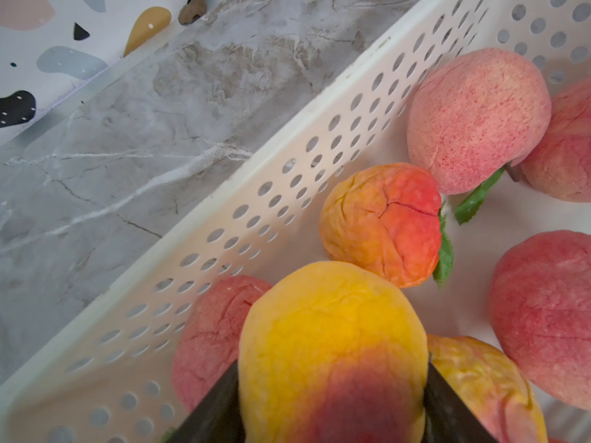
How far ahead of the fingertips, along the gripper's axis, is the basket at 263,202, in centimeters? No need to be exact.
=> Projected onto the approach axis, the distance from the fingertips to the basket at 263,202 comes to 5 cm.
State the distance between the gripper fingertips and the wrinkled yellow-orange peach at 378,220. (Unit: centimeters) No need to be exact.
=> Measured from the fingertips, the wrinkled yellow-orange peach at 378,220 is 6 cm away.
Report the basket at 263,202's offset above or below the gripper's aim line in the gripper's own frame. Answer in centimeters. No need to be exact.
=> For the arm to point straight at the basket at 263,202, its up/down shift in gripper coordinates is 5 cm up.
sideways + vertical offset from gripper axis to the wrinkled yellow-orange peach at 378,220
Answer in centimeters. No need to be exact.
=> To center the wrinkled yellow-orange peach at 378,220 on the tool axis, the gripper moves 2 cm to the right and 4 cm up.
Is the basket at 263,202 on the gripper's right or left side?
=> In this image, the basket at 263,202 sits on the gripper's left.
